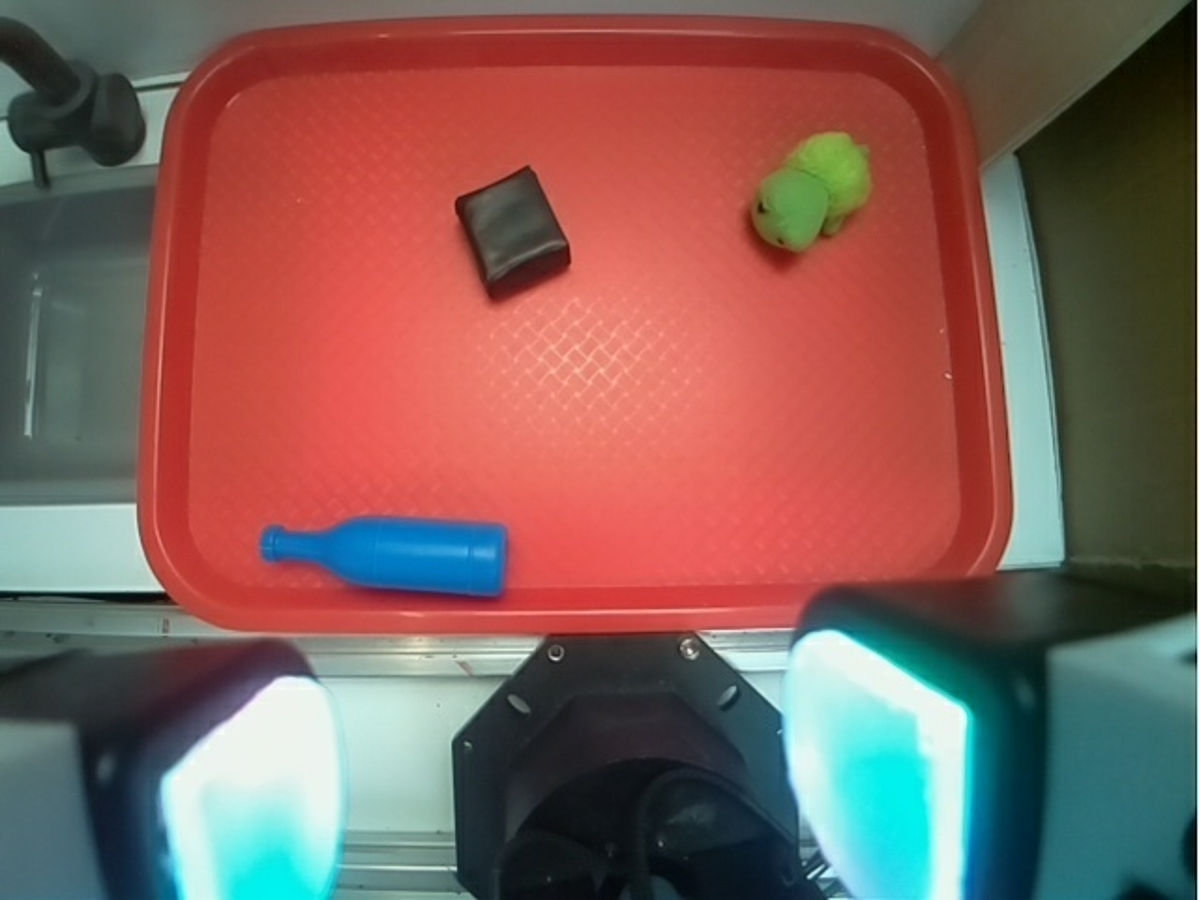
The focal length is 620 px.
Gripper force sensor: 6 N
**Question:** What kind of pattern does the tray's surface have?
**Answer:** It has a woven, basket-like texture.

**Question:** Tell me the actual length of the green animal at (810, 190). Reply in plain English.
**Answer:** The length of the green animal at (810, 190) is about 2.6 inches.

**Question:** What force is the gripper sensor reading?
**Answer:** 6 N

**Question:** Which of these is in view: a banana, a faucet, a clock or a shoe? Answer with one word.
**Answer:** Faucet

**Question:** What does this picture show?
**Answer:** A red tray holding a blue bottle-shaped object, a dark block and a green plush toy sits beside a small sink, with gripper fingers at the bottom edge.

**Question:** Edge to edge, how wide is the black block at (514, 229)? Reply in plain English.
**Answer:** Measured across, the black block at (514, 229) comes to 1.6 inches.

